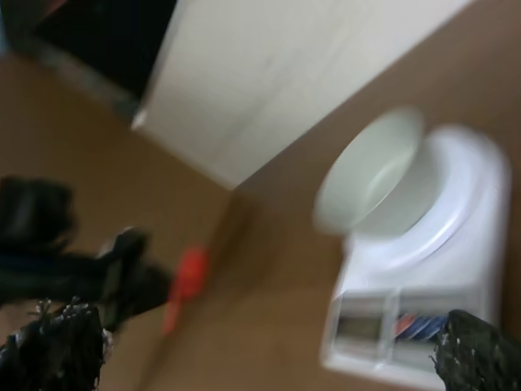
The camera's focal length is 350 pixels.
| the scale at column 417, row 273 distance (gripper tips) | 21.6 centimeters |
